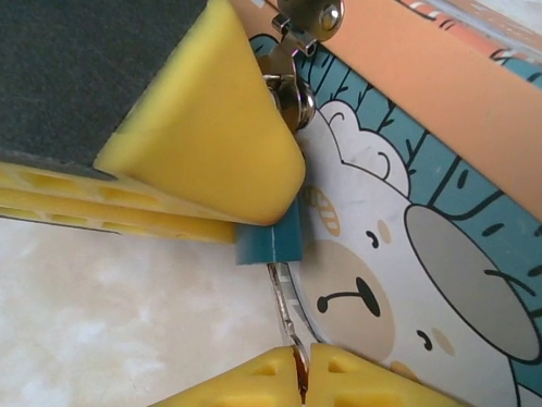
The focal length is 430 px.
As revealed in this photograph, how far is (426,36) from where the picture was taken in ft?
0.229

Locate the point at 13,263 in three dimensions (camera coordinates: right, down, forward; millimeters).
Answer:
(-115, 27, 196)

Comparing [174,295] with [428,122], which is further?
[174,295]

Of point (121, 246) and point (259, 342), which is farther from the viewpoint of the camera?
point (121, 246)

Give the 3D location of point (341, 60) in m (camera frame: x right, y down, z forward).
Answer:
(0.014, -0.029, 0.086)

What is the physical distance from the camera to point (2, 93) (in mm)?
56

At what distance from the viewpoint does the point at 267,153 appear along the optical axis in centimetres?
8.0

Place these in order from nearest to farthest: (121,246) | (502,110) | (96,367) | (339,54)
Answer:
1. (502,110)
2. (339,54)
3. (96,367)
4. (121,246)

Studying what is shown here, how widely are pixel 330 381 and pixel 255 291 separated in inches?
4.08

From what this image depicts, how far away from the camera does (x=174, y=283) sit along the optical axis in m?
0.182

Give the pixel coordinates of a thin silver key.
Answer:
(285,308)

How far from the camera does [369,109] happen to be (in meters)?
0.080

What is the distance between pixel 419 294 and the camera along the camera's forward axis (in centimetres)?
7.6

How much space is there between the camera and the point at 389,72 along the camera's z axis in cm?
7.6

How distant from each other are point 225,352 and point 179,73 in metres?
0.123

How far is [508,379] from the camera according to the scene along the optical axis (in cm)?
6.5

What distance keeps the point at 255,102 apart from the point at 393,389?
0.179 feet

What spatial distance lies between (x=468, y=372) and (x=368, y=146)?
0.144ft

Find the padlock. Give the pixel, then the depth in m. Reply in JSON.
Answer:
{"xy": [270, 245], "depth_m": 0.089}
